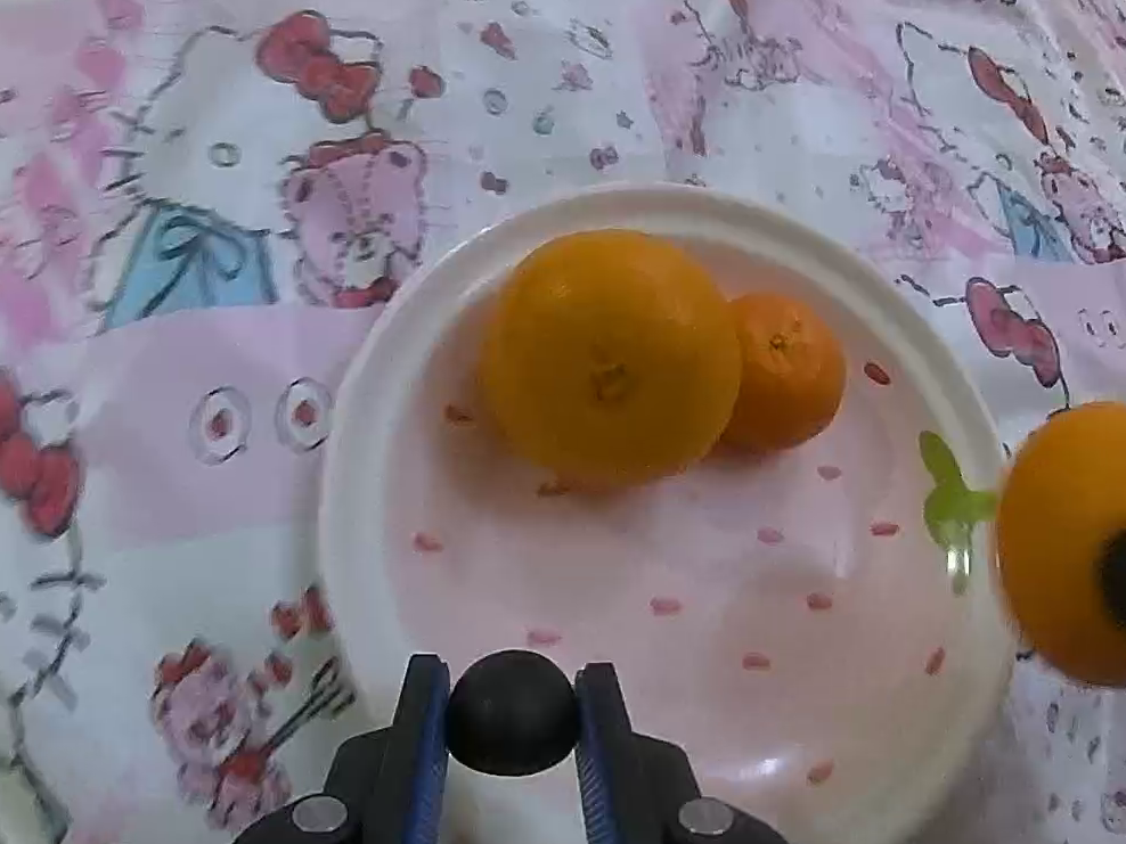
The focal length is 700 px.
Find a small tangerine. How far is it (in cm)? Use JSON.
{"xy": [790, 366], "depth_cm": 17.3}
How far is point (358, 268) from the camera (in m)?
0.18
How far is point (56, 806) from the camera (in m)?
0.13
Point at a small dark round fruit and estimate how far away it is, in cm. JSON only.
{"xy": [512, 715], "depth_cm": 10.7}
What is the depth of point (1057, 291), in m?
0.21
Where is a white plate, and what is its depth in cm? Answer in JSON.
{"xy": [378, 412], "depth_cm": 16.6}
